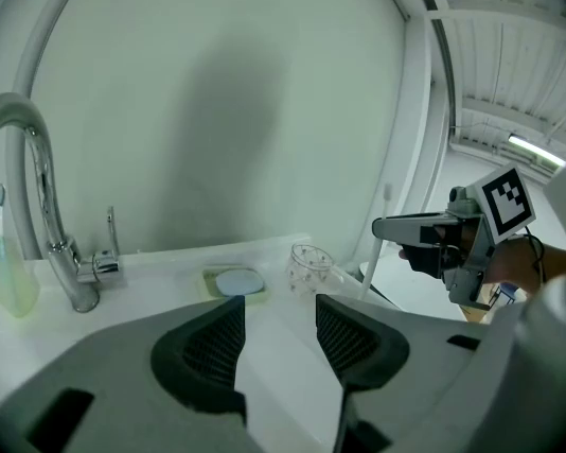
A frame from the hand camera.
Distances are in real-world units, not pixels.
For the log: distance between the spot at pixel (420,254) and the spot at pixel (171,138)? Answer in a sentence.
The segment joining the spot at pixel (420,254) and the spot at pixel (171,138) has a length of 0.496 m.
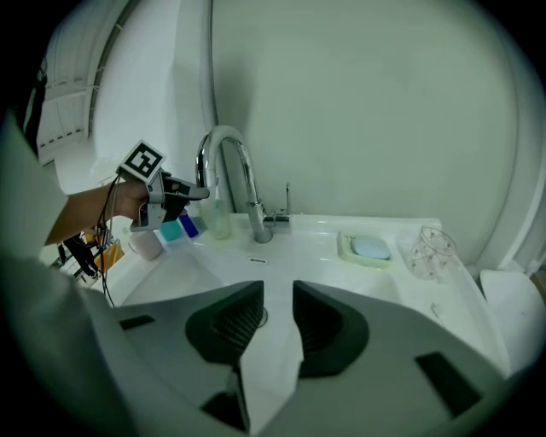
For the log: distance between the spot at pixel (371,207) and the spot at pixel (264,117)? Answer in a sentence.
The segment joining the spot at pixel (371,207) and the spot at pixel (264,117) has a length of 0.481 m.
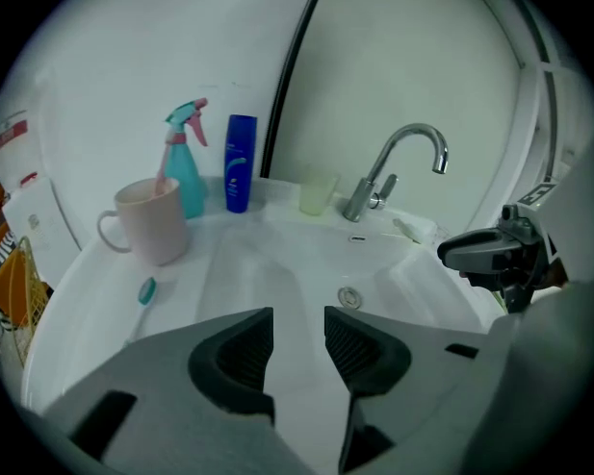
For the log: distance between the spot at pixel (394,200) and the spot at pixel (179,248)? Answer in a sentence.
The segment joining the spot at pixel (394,200) and the spot at pixel (179,248) has a length of 0.763 m.
